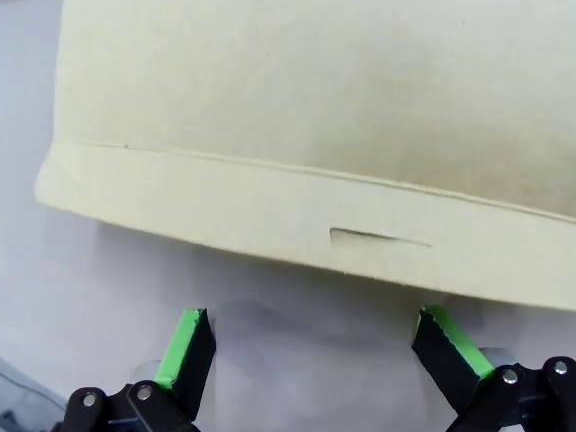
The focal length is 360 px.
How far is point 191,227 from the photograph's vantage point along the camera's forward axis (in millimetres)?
92

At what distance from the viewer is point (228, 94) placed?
0.097m

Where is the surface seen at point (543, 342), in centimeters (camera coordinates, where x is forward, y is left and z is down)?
(13.0, -11.7, 5.8)

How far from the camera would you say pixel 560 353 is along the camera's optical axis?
128 mm

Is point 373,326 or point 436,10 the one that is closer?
point 436,10

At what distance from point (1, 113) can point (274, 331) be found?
0.223 m

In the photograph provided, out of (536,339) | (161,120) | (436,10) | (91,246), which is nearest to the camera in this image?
(436,10)

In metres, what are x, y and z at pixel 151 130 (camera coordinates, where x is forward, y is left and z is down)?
(0.104, 0.042, -0.026)

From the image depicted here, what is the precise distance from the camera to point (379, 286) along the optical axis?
0.143 meters

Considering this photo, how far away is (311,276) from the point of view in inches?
5.79

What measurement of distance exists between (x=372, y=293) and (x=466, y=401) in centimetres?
6.2

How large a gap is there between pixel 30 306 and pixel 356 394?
0.564 feet

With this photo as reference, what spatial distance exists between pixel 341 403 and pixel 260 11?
5.76 inches

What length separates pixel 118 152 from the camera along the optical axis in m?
0.107

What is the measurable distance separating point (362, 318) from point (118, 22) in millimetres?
142

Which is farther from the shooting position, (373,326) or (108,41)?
(373,326)

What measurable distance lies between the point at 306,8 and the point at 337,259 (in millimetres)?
67

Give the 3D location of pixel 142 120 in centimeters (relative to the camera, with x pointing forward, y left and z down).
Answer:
(10.4, 4.5, -3.0)

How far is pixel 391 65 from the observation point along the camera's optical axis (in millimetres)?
87

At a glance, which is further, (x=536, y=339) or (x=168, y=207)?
(x=536, y=339)

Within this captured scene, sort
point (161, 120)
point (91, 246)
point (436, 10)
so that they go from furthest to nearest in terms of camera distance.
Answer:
point (91, 246) → point (161, 120) → point (436, 10)

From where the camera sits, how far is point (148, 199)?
3.84 inches

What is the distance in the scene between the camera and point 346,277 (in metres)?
0.145
